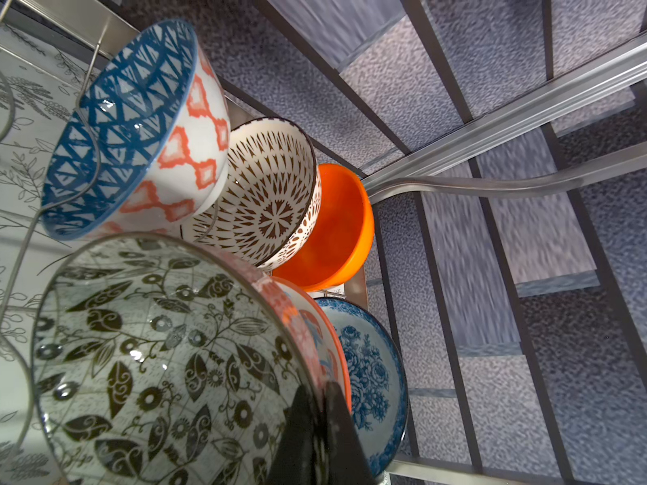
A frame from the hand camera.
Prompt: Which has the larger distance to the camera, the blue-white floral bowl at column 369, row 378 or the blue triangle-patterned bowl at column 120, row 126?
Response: The blue-white floral bowl.

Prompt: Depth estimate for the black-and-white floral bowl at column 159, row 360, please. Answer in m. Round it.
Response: About 0.12 m.

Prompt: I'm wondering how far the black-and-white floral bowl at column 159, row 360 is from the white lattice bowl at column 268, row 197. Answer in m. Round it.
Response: About 0.15 m.

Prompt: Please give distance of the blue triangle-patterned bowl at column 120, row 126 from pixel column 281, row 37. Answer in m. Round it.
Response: About 0.17 m.

